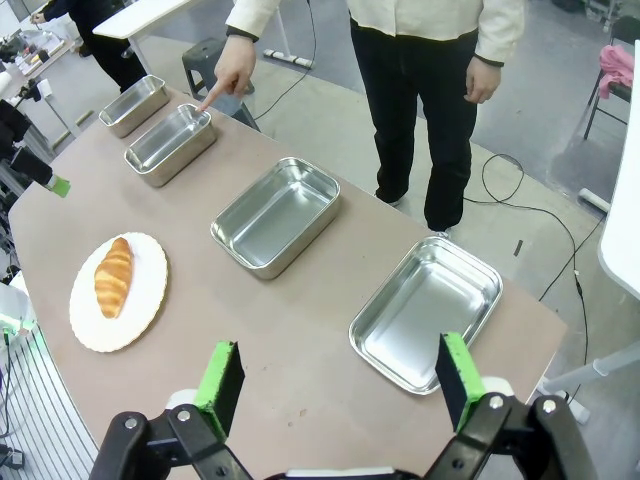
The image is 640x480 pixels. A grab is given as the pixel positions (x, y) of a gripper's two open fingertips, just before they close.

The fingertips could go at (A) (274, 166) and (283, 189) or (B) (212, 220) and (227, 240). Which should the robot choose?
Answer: A

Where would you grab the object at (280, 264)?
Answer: [[220, 258], [236, 245]]

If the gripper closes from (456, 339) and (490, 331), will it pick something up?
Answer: No

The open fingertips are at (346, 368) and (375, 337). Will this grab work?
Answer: Yes

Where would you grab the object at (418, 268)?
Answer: [[459, 324], [487, 346]]

